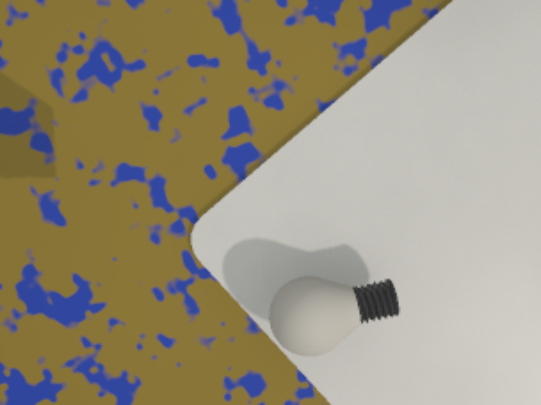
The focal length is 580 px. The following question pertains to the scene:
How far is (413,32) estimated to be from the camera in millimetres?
180

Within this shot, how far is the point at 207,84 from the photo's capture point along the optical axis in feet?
0.590

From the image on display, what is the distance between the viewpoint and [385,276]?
18.7 cm

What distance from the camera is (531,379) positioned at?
19.3 cm

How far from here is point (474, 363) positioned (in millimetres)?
192

